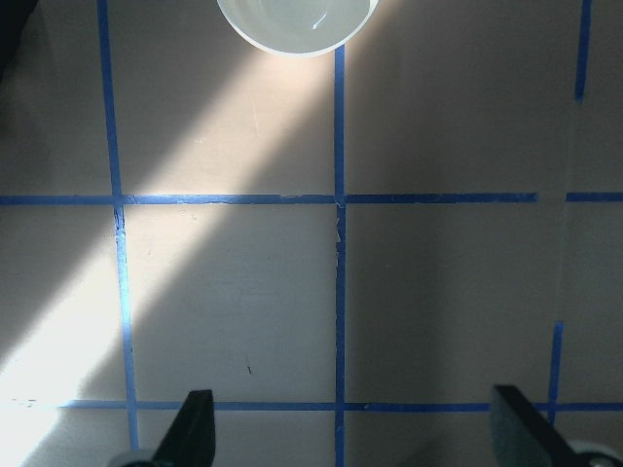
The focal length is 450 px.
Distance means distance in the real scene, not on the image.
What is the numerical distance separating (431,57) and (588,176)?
8.03 inches

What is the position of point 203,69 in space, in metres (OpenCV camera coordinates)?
(-0.112, -0.169, 0.461)

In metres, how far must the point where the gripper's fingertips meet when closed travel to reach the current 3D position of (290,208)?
0.334

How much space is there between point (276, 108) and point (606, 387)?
47.8cm

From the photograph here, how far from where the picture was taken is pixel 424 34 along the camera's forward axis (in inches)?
17.70

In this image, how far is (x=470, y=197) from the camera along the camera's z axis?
0.473 m

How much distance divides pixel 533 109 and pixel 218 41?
32.7 cm

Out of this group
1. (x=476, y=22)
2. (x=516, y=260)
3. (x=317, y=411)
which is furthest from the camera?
(x=317, y=411)

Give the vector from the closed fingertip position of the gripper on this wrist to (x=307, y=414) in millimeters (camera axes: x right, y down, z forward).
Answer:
(-20, 149, 359)

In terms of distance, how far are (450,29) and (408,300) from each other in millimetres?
281

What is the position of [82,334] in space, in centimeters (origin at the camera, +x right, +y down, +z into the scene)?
(-26.2, 11.2, 51.0)

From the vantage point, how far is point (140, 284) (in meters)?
0.499

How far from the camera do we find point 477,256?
1.588ft

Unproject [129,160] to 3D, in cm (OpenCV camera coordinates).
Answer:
(-19.4, -8.0, 47.7)

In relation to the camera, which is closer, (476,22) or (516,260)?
(476,22)

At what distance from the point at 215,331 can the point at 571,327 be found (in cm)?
39.3

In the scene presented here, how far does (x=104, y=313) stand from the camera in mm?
506

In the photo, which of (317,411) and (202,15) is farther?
(317,411)

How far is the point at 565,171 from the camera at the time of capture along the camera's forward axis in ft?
1.532

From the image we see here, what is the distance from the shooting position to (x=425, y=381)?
1.670 feet

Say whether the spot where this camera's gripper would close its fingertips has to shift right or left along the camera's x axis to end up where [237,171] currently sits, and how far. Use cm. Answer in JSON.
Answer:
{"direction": "left", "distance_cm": 9.4}

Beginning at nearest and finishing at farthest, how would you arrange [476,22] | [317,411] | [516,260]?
[476,22]
[516,260]
[317,411]

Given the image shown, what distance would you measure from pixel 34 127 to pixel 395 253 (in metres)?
0.405

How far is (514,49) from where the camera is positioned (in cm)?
44.9

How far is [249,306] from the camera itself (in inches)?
19.68

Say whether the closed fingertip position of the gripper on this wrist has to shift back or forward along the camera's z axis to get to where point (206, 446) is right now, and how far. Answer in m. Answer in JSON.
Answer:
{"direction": "back", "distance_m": 0.024}
